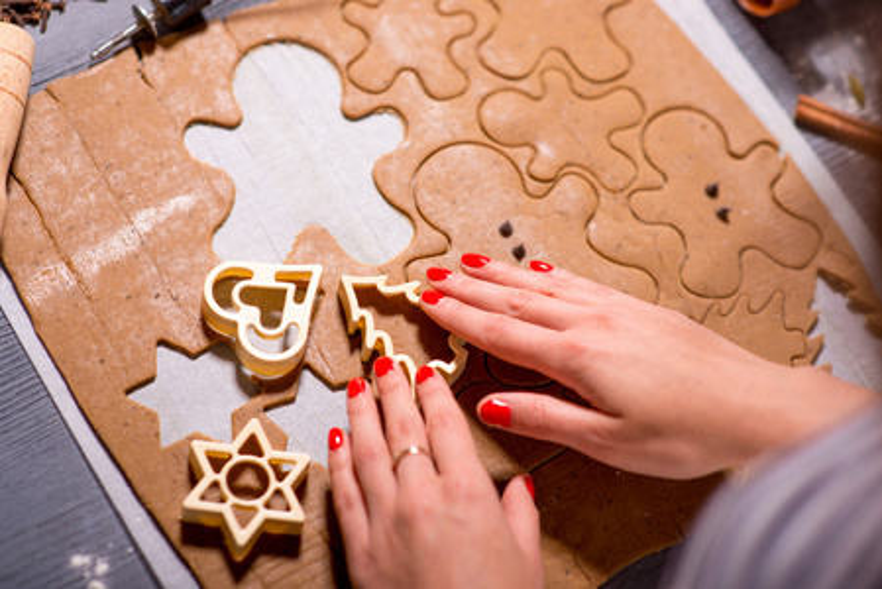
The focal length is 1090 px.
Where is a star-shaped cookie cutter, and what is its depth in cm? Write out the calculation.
Pixel: (246, 489)
Opposite edges: (191, 464), (305, 515)
Size in the image = √((305 − 191)² + (515 − 464)²) = 125 px
Physical size ≈ 5.5 cm
Depth = focal length × physical size / size in the image = 1090 × 5.5 / 125 = 48.0 cm
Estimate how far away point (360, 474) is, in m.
0.46
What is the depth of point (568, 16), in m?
0.61
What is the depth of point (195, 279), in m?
0.52
